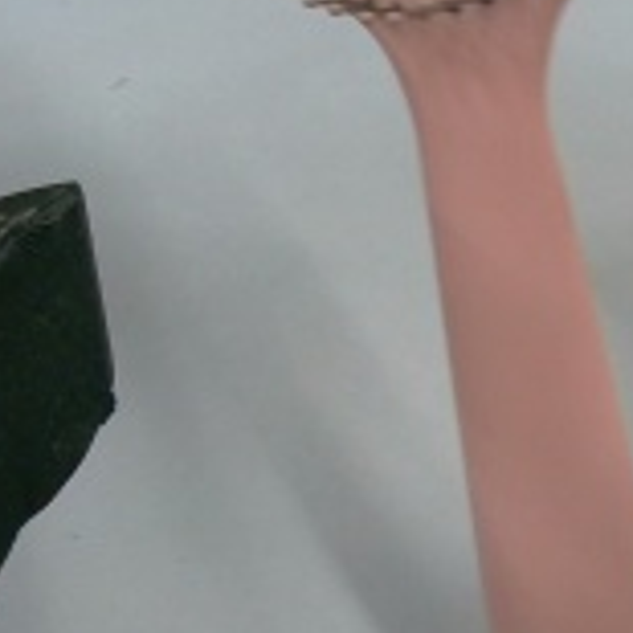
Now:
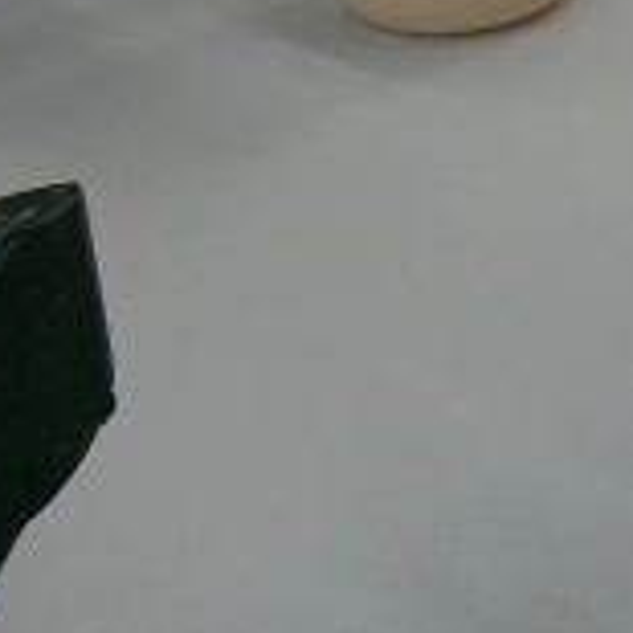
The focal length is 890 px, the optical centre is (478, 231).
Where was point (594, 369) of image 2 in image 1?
out of view
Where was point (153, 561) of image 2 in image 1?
out of view
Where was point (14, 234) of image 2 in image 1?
on the gripper
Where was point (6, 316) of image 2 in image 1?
on the gripper
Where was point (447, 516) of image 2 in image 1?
out of view
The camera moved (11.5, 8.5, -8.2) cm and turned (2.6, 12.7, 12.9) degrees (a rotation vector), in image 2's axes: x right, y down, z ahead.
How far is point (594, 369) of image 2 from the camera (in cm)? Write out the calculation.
Match in image 1: out of view, so can't triangulate
Estimated depth ≈ 19.1 cm
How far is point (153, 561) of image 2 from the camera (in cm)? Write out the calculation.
Match in image 1: out of view, so can't triangulate
Estimated depth ≈ 16.2 cm
